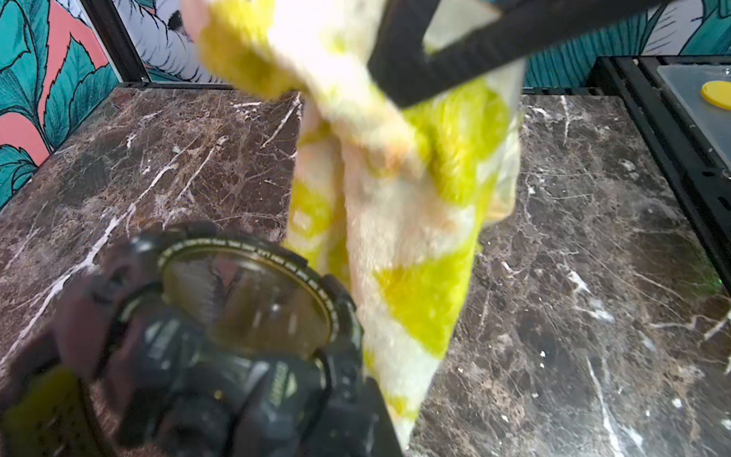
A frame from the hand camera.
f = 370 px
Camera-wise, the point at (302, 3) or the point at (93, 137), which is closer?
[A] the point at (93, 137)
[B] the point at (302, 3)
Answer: B
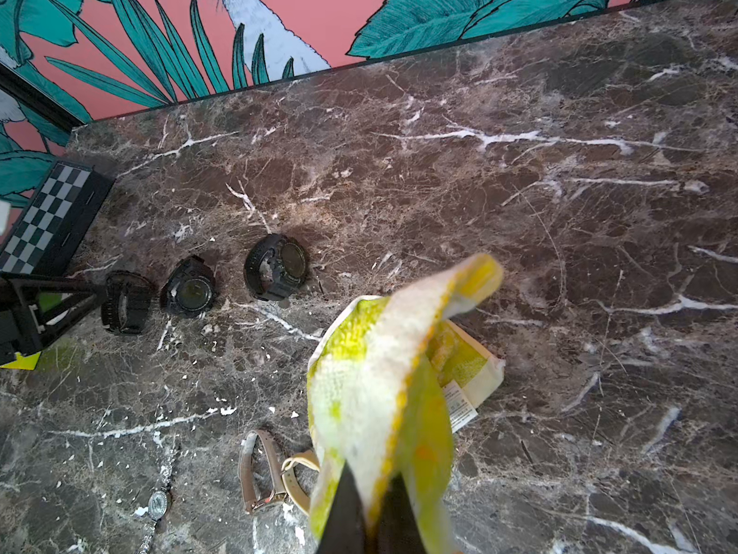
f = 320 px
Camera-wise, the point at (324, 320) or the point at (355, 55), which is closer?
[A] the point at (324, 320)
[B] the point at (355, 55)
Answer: A
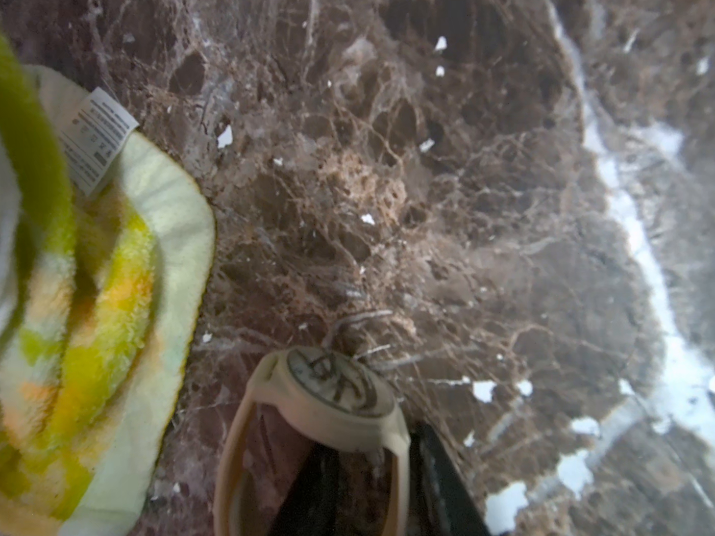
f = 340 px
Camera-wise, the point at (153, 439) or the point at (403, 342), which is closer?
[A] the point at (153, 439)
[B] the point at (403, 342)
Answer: B
